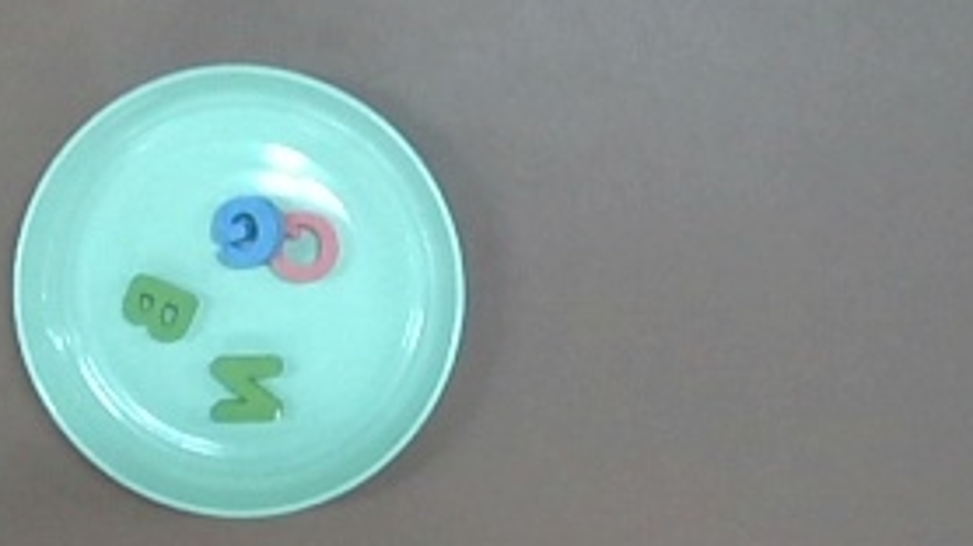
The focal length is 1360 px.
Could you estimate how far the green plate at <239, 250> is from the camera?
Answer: 24.0 inches.
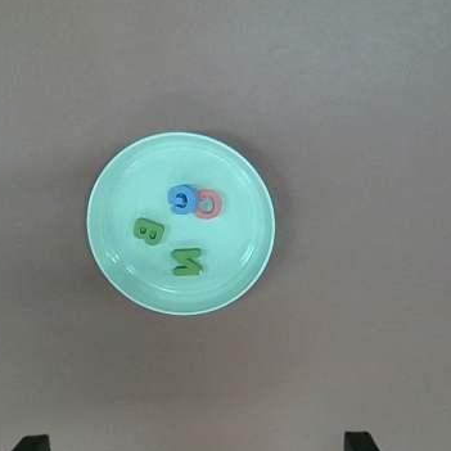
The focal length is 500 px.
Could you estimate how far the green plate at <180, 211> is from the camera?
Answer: 20.9 inches.
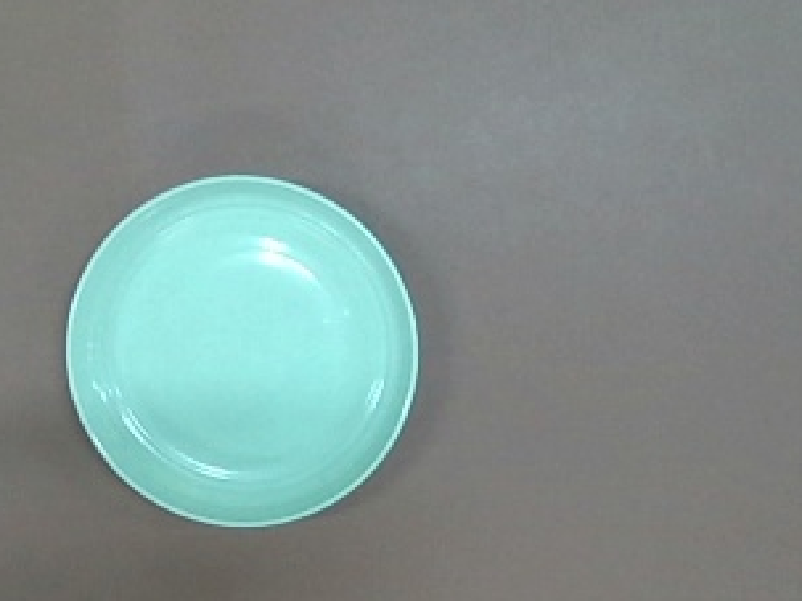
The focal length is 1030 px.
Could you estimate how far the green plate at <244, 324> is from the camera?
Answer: 23.4 inches.
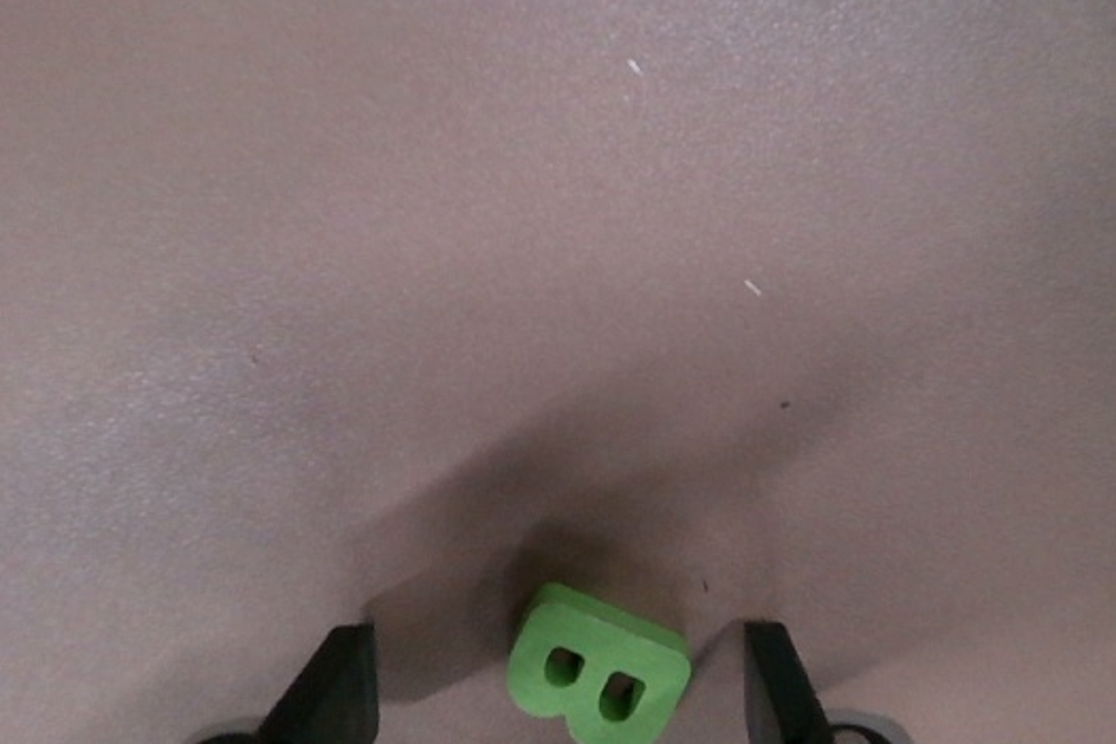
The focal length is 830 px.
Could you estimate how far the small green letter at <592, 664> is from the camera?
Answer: 5.8 inches.
